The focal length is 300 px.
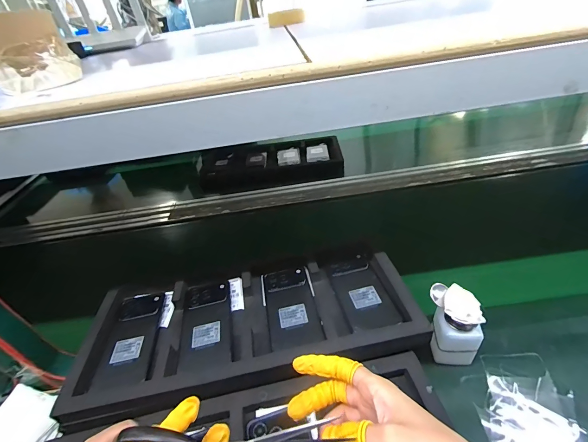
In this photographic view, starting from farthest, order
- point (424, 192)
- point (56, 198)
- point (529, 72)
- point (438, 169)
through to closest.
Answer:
point (56, 198)
point (438, 169)
point (424, 192)
point (529, 72)

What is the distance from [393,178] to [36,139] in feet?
2.693

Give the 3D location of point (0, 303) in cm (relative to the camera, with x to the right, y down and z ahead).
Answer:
(-50.4, 14.2, 51.8)

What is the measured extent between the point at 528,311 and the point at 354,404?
433mm

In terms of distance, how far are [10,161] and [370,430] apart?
390 millimetres

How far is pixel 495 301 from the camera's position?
0.593m

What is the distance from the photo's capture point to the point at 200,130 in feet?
1.002

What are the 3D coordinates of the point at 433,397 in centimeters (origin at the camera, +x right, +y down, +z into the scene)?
(16.9, 21.4, 36.6)

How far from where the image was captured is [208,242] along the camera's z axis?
844mm

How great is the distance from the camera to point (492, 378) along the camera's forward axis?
1.401 ft

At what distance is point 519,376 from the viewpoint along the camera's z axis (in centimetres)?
41.5

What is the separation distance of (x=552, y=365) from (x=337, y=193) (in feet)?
1.885

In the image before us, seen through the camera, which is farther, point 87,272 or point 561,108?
point 561,108

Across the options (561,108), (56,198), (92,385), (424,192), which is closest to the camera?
(92,385)

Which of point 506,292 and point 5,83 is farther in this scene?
point 506,292

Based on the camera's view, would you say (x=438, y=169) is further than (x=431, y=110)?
Yes

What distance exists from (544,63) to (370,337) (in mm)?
357

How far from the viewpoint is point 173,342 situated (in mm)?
441

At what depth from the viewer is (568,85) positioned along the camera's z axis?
0.303 m

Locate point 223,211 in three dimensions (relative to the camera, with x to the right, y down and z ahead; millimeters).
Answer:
(-199, -27, 848)

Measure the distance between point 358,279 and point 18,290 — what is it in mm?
1019

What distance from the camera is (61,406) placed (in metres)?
0.363

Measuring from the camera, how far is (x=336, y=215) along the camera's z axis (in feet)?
3.105
